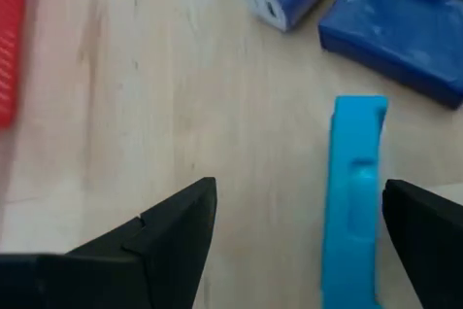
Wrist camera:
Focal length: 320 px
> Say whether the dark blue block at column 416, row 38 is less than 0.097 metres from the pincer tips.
Yes
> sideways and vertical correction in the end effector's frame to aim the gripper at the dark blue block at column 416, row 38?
Right 0.044 metres; up 0.049 metres
